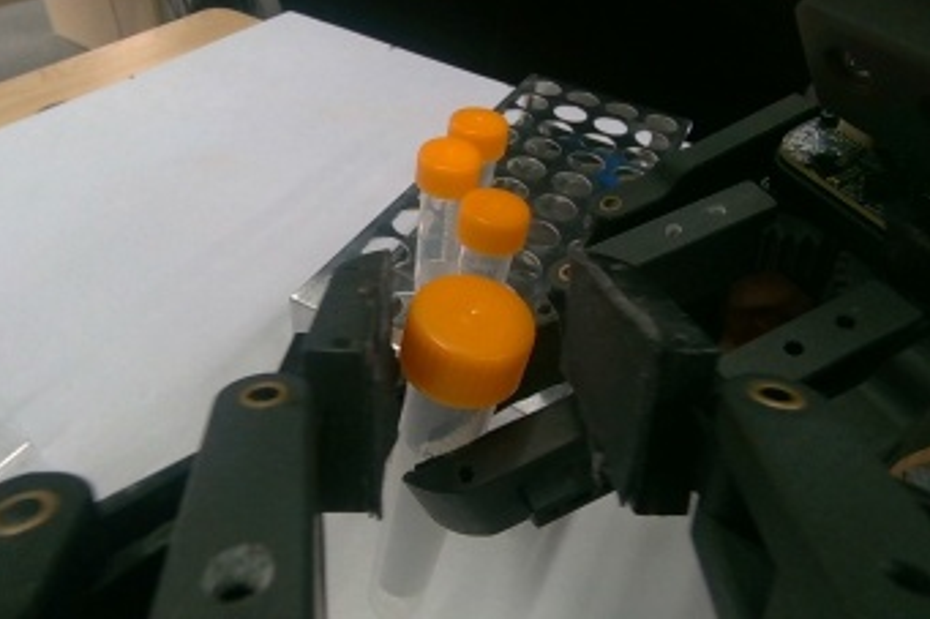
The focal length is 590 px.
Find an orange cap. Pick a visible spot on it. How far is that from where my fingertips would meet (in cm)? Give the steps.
Where the fingertips would meet: at (469, 330), depth: about 11.4 cm
Orange cap: at (470, 325), depth: about 10.2 cm
Forward = object depth - fingertip depth = 10.2 - 11.4 = -1.2 cm
Right of the fingertips: about -0.1 cm
Down from the fingertips: about -0.2 cm
Total distance = sqrt(forward^2 + right^2 + down^2) = sqrt((-1.2)^2 + (-0.1)^2 + (-0.2)^2) = 1.2 cm
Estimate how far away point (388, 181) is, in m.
0.401
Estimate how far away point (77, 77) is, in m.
0.502
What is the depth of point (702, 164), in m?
0.148
